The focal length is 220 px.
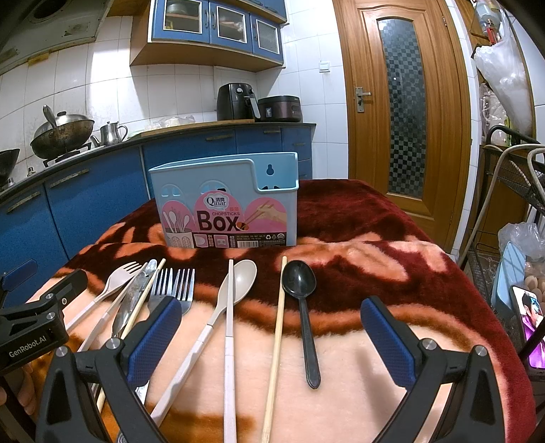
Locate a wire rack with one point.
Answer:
(523, 182)

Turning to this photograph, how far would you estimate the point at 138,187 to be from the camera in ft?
2.19

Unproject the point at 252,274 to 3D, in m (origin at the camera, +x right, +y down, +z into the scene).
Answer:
(-0.018, 0.048, 0.194)

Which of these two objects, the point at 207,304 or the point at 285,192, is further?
the point at 285,192

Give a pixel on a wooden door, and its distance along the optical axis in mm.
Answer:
(400,95), 1034 mm

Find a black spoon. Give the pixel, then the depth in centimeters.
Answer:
(302, 308), 15.2 centimeters

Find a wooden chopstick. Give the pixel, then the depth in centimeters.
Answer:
(277, 330), 14.1 centimeters

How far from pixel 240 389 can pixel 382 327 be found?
0.294 feet

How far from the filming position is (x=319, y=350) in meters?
0.12

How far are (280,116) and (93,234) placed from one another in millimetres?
1286

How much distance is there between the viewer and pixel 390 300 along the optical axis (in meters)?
0.16

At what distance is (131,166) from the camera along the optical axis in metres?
0.63

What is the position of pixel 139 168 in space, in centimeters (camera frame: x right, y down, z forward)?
(-47.1, -19.7, 65.7)

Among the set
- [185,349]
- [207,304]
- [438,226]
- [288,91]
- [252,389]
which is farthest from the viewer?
[288,91]

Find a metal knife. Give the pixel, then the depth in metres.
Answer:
(134, 291), 0.183 metres

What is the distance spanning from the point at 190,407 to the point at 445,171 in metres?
1.55

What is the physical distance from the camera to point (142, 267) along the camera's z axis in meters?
0.22

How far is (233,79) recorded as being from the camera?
1.43 metres

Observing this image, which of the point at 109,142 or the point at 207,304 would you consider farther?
the point at 109,142

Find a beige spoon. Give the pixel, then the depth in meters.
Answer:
(244,278), 0.190 meters

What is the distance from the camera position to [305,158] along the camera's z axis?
1.53 m

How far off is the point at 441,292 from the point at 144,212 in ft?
1.77

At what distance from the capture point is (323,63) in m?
1.24
